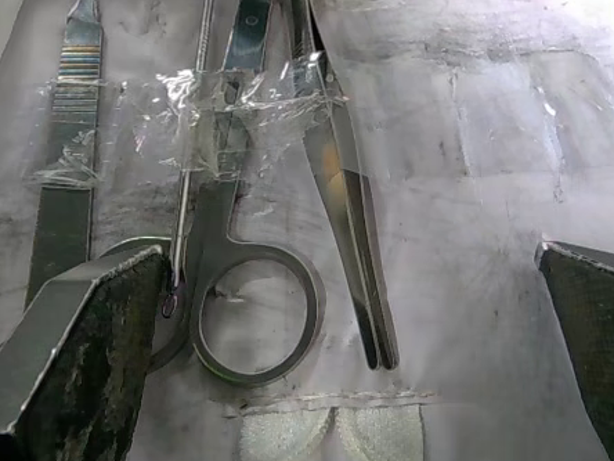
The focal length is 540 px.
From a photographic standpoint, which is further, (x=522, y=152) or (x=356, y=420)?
(x=522, y=152)

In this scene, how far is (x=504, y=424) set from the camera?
3.63 inches

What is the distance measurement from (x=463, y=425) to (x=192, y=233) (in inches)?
2.41

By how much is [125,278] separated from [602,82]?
0.392ft

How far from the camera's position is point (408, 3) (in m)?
0.146

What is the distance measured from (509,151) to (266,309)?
2.54 inches

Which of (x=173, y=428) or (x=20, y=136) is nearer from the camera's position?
(x=173, y=428)

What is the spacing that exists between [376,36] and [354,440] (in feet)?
0.325

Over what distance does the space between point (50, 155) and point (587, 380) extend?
0.369ft

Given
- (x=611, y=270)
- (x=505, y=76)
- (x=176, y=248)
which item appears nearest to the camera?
(x=611, y=270)

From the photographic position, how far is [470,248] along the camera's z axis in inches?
4.35

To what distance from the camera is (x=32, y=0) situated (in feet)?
0.462

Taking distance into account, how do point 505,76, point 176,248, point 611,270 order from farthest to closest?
point 505,76 → point 176,248 → point 611,270

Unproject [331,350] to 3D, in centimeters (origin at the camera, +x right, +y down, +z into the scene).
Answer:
(0.4, 2.2, 10.1)

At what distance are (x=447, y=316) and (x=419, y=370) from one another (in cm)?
1.2

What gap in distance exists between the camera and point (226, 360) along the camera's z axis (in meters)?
0.100

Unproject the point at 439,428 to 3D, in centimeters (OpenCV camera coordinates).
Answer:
(2.2, 3.3, 9.2)

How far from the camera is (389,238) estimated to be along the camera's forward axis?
11.2 centimetres

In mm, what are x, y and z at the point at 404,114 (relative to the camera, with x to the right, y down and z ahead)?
(23, -27, 127)

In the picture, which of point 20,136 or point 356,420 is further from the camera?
point 20,136

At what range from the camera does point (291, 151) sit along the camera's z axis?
0.119 m

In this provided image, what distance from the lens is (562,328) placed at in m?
0.095

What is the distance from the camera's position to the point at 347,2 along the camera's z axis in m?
0.148
